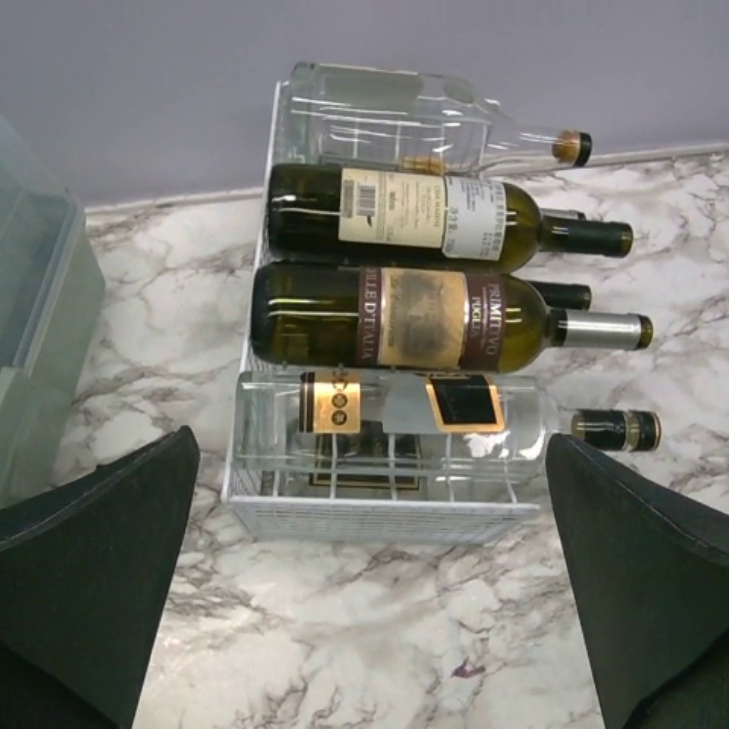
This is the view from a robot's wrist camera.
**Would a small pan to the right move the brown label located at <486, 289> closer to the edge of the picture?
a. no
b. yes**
a

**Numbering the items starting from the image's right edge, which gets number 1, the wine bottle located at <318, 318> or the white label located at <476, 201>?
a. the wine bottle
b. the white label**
b

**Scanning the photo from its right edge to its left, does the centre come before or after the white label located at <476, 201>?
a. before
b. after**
b

